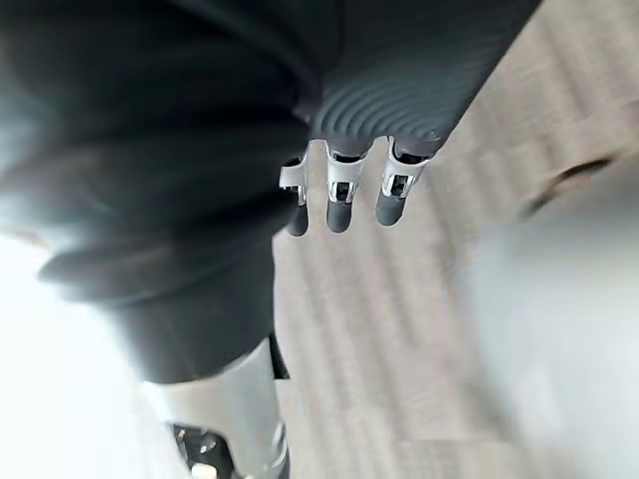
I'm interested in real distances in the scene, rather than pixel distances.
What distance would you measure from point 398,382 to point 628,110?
0.576 m

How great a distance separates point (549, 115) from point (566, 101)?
0.029 metres

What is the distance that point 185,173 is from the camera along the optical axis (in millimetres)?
52

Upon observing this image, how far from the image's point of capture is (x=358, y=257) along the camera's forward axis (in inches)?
25.05

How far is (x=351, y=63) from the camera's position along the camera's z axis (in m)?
0.067

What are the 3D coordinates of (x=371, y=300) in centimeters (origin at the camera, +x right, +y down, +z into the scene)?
(12.3, 10.0, 62.4)

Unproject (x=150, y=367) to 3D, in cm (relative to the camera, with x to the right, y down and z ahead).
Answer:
(-3.6, 2.6, 6.7)

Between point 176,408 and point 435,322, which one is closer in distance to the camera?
point 176,408

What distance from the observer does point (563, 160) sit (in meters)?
0.472

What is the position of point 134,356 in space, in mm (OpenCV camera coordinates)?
(-39, 23, 66)

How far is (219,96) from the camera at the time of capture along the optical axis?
50mm

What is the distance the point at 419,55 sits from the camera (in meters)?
0.068

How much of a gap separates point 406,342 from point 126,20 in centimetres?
62.4

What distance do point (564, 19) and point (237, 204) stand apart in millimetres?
682

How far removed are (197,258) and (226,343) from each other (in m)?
0.023

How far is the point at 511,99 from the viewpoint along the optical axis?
1.652 ft

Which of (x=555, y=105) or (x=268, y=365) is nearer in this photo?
(x=268, y=365)

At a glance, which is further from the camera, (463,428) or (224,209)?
(463,428)

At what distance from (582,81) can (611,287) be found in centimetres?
49.3

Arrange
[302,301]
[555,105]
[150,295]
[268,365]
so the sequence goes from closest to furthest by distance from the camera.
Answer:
[150,295] → [268,365] → [555,105] → [302,301]

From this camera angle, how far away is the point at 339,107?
3.20 inches

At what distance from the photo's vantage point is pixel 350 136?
3.79 inches

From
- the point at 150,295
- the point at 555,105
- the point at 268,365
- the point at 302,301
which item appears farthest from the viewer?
the point at 302,301
